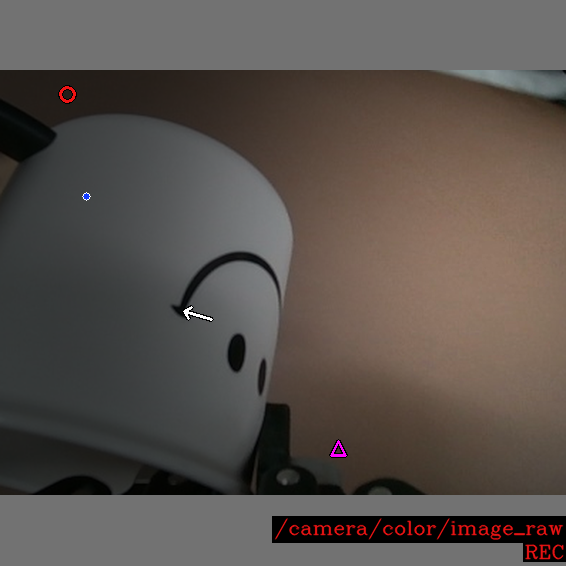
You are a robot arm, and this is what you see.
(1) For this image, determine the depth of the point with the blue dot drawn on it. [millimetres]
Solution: About 121 mm
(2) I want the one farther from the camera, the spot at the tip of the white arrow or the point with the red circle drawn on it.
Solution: The point with the red circle drawn on it
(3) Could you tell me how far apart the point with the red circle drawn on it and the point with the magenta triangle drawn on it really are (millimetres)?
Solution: About 399 mm
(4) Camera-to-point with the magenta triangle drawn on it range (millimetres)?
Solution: About 400 mm
